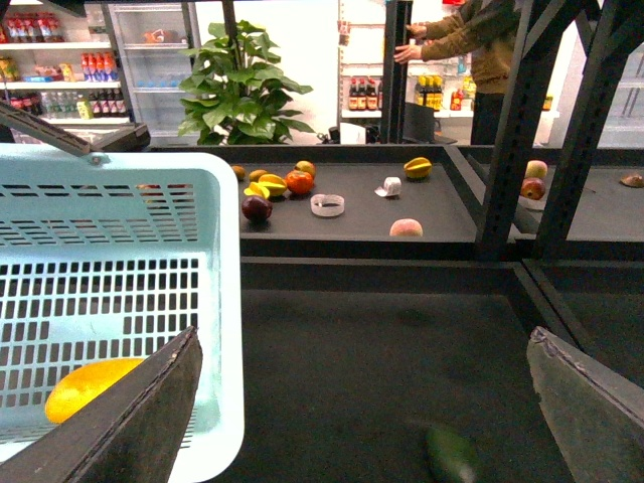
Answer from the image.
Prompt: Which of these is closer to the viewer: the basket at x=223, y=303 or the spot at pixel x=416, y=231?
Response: basket at x=223, y=303

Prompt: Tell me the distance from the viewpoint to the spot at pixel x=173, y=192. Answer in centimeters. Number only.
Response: 40.7

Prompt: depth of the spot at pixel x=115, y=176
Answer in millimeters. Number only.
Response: 368

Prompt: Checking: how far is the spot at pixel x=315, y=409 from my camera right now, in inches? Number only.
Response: 23.3

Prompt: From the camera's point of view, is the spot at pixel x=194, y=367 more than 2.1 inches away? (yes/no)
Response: Yes

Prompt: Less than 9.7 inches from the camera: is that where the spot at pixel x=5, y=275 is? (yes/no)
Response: No

